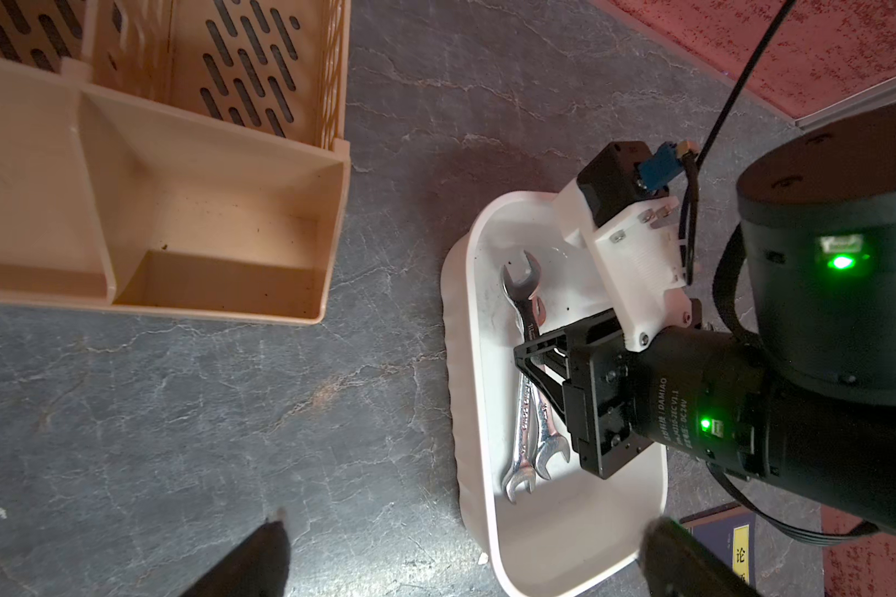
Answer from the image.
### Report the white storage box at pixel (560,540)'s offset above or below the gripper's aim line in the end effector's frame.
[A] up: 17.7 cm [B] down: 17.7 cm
B

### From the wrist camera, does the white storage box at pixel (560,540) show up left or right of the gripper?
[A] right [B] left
A

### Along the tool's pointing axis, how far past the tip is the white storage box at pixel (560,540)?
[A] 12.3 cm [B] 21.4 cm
A

